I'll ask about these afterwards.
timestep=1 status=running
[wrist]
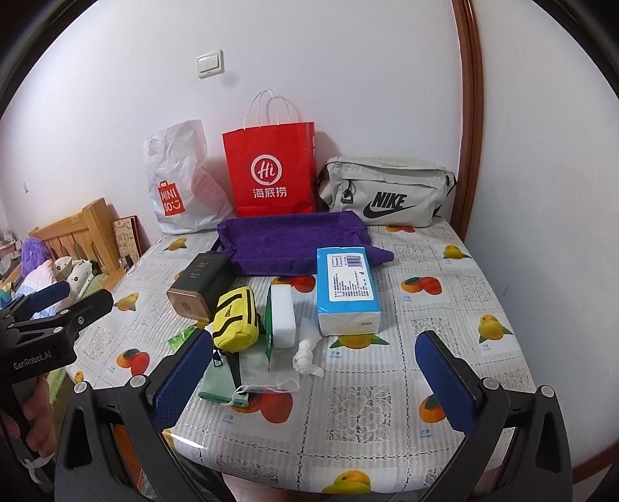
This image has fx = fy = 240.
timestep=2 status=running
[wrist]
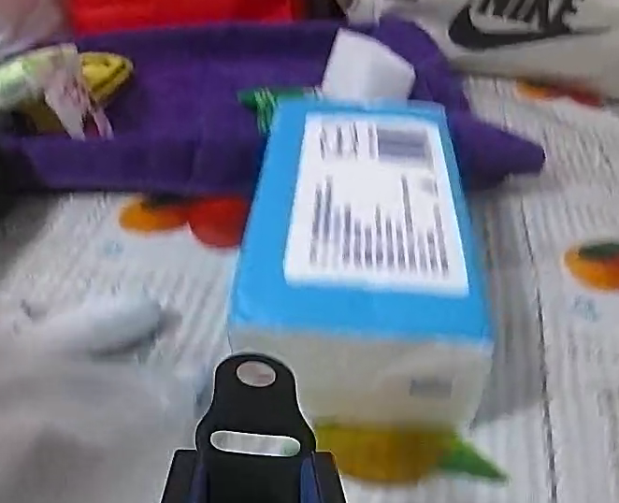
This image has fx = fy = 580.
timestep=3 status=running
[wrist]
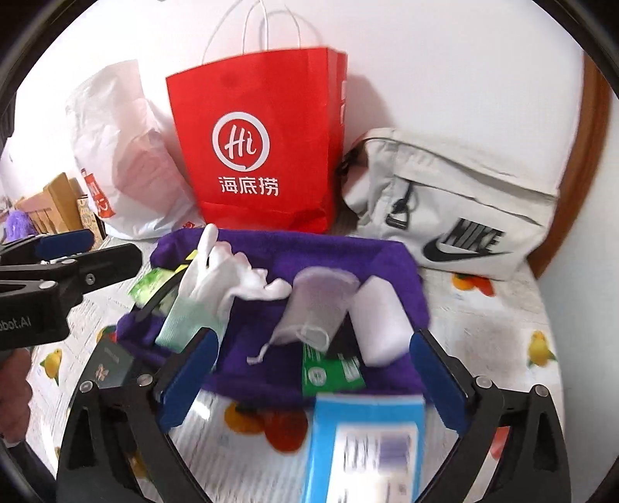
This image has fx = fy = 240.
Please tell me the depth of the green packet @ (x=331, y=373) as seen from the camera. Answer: about 19.8cm
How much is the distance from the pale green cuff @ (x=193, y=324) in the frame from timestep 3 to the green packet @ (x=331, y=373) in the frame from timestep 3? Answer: about 14.7cm
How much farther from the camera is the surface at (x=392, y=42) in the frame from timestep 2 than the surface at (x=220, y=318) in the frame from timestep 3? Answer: 18.9cm
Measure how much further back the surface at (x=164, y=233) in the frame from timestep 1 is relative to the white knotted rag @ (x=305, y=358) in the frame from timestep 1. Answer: about 36.4cm
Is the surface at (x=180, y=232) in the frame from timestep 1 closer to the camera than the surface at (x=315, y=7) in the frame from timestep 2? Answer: no
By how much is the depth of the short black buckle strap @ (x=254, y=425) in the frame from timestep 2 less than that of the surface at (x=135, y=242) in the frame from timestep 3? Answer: 24.8cm
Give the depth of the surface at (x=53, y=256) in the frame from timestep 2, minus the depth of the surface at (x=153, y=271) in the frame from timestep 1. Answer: -21.2cm
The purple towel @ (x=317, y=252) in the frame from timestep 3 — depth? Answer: about 32.6cm
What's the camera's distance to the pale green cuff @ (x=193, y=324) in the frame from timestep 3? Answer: about 21.8cm
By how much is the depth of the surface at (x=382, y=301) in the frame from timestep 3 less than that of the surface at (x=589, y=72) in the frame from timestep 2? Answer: 22.6cm
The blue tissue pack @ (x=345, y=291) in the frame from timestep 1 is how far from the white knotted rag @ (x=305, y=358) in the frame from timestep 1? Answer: about 11.2cm
